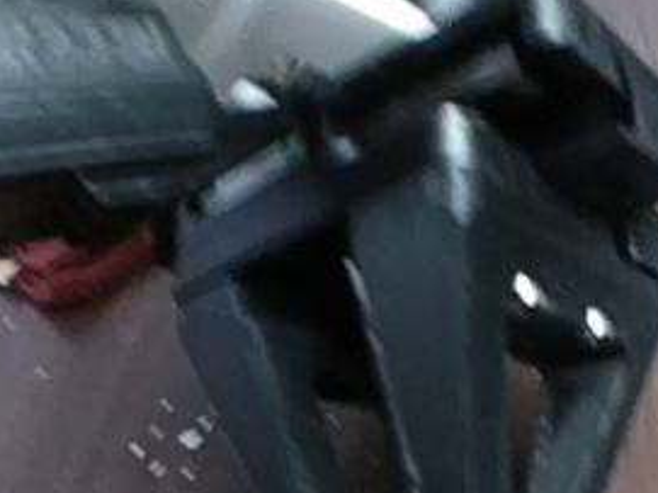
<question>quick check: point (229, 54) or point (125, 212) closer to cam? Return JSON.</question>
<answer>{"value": "point (125, 212)"}</answer>
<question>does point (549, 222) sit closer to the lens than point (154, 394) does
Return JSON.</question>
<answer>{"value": true}</answer>
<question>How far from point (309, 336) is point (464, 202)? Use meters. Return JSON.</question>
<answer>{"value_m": 0.052}</answer>
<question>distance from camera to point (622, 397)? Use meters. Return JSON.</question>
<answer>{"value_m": 0.131}</answer>
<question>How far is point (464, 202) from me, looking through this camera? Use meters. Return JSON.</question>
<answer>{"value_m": 0.105}</answer>
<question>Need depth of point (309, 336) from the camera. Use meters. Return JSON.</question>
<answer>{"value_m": 0.147}</answer>
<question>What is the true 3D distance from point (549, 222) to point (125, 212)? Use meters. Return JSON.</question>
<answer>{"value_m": 0.062}</answer>
